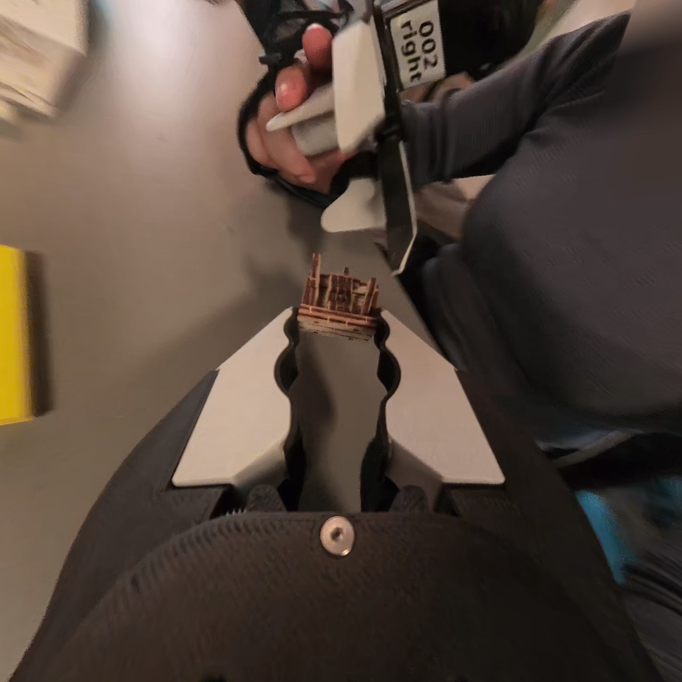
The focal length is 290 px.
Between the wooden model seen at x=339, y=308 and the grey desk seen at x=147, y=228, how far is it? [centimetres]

13 centimetres

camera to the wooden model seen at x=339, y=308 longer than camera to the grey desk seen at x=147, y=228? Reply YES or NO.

NO

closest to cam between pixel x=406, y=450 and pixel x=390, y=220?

pixel x=406, y=450

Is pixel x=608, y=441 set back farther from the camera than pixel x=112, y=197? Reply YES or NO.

YES

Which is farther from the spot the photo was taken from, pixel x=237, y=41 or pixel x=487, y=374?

pixel x=237, y=41

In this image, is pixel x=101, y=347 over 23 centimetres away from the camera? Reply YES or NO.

NO

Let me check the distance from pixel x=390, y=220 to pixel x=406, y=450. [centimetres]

13 centimetres

